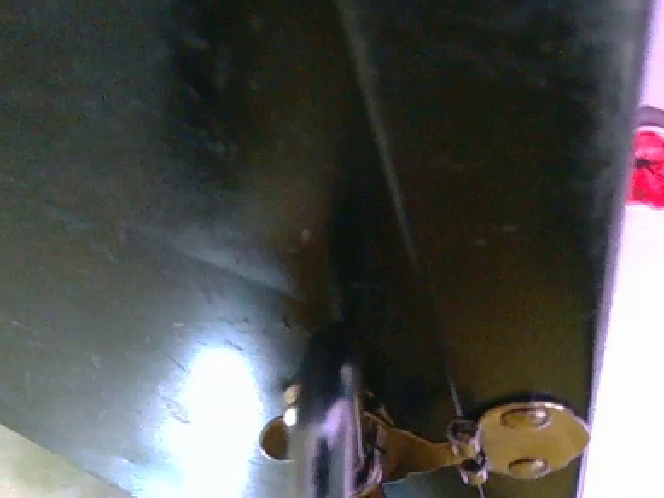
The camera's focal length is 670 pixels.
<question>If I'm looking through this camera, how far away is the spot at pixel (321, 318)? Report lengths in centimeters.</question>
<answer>About 6.4 cm</answer>
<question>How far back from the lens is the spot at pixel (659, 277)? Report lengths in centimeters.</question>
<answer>About 57.0 cm</answer>
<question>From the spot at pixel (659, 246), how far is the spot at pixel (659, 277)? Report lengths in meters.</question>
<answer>About 0.026 m</answer>
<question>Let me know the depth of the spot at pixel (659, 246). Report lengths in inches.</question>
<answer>About 22.5 in</answer>
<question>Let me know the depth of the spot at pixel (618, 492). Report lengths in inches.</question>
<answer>About 22.6 in</answer>
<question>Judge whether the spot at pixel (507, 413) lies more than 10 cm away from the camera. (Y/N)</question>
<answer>N</answer>
